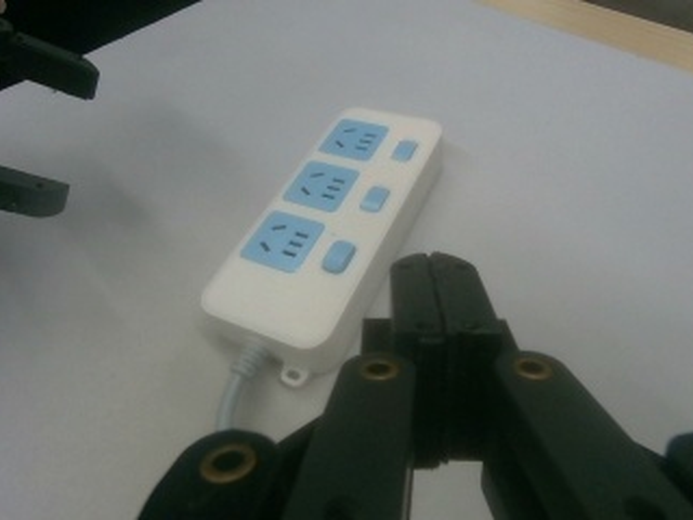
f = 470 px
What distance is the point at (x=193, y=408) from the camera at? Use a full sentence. From the look of it, the point at (x=193, y=408) is 22.9 cm from the camera.
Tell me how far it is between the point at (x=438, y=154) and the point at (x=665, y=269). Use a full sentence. Between the point at (x=438, y=154) and the point at (x=665, y=269), the distance is 14.1 cm.
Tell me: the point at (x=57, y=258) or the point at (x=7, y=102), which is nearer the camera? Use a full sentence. In this photo, of the point at (x=57, y=258) and the point at (x=7, y=102), the one closer to the camera is the point at (x=57, y=258).
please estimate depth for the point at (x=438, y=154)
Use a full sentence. From the lens, the point at (x=438, y=154) is about 28.4 cm away.
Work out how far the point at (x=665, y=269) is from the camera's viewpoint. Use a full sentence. The camera depth at the point at (x=665, y=269) is 23.2 cm.
